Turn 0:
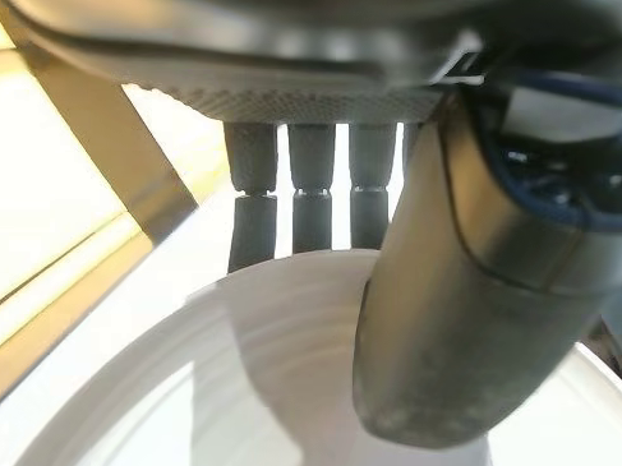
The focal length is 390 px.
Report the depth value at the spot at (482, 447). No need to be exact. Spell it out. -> Eleven centimetres
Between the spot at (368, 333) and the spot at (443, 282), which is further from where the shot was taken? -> The spot at (368, 333)
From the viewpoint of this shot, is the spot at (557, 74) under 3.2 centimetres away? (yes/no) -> No
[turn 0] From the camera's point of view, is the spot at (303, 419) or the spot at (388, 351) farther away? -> The spot at (303, 419)
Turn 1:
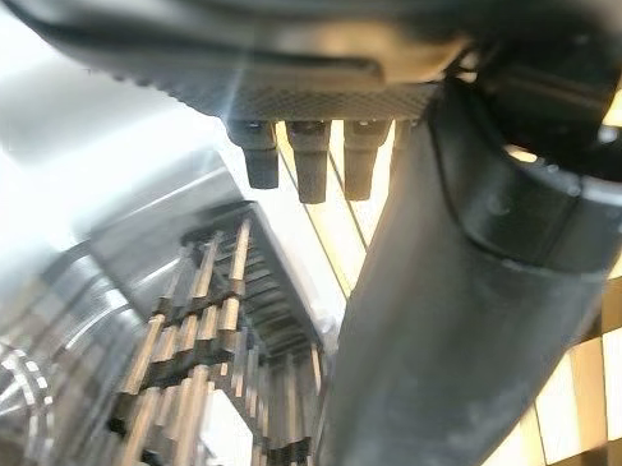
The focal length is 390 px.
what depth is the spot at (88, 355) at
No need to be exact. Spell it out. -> Forty-three centimetres
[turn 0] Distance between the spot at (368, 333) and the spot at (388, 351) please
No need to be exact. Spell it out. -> One centimetre
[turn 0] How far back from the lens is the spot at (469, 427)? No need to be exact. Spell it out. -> Eight centimetres
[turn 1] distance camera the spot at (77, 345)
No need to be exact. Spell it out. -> Forty-two centimetres
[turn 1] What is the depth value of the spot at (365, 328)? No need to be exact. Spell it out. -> Seven centimetres
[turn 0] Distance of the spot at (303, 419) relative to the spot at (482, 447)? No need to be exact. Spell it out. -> Five centimetres
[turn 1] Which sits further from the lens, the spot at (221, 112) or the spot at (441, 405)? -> The spot at (221, 112)
